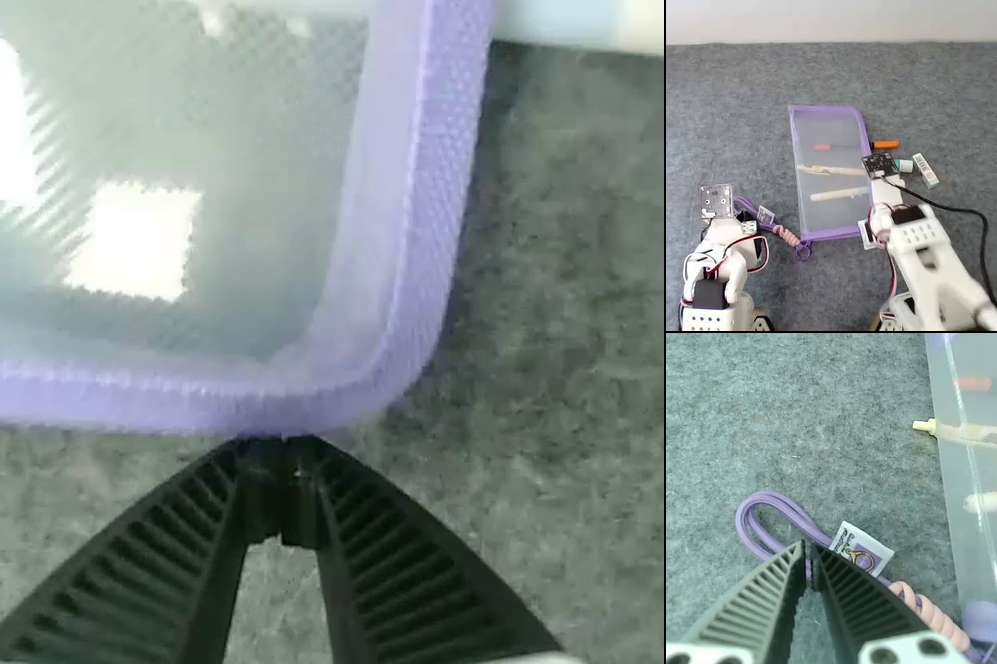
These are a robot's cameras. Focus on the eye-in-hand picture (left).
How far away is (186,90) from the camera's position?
128 mm

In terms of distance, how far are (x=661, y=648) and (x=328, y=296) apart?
0.097 m

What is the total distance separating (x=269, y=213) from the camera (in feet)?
0.429

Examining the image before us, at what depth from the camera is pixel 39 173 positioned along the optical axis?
0.428ft

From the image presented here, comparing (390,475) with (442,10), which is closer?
(442,10)

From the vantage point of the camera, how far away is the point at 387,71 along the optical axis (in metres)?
0.124

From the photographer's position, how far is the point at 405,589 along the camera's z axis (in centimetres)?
9.2

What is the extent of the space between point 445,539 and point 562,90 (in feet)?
0.262

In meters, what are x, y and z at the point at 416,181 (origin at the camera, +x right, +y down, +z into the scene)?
(0.014, -0.026, 0.123)

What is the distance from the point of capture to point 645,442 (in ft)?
0.446

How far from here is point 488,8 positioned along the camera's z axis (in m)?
0.117

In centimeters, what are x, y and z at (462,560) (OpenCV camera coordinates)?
(1.8, 3.1, 9.6)

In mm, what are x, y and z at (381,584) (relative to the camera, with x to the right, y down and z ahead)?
(6, 33, 93)

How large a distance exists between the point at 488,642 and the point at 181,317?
0.079 metres

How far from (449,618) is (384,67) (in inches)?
3.47

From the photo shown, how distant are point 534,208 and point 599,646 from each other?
0.088 m

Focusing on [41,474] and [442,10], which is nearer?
[442,10]

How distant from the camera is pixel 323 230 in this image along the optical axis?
13.1 centimetres

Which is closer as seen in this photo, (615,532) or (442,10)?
(442,10)

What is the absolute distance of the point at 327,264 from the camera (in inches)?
5.20

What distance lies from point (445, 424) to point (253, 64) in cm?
7.4
